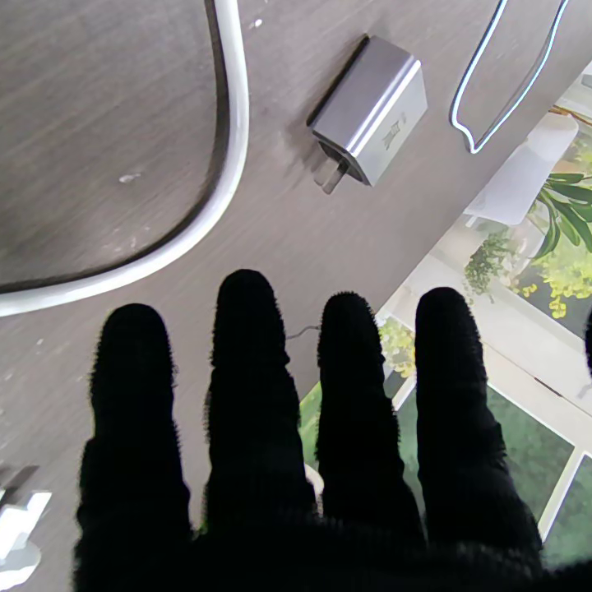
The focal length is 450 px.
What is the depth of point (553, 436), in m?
0.550
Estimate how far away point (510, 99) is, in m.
0.510
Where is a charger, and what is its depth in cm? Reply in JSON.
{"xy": [370, 112], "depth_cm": 20.5}
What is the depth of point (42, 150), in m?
0.118
